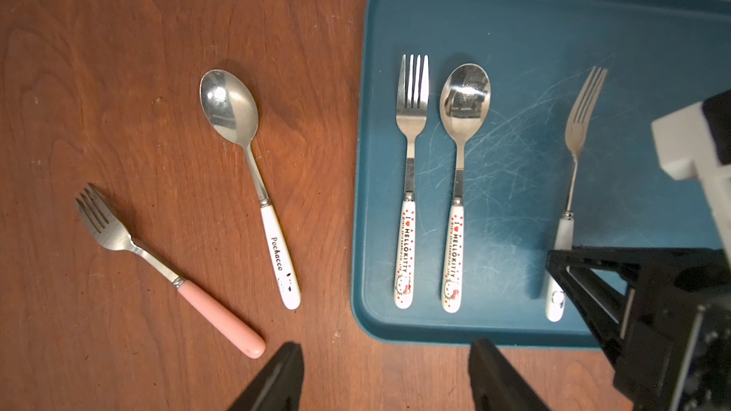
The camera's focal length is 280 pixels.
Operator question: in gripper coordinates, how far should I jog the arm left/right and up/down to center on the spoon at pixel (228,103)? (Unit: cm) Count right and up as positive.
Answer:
[-11.1, +4.7]
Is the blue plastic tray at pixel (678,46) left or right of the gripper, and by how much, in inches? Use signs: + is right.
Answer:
+8.9
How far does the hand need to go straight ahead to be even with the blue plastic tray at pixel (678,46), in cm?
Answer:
18.2
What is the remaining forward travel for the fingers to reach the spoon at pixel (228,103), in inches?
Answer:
5.2
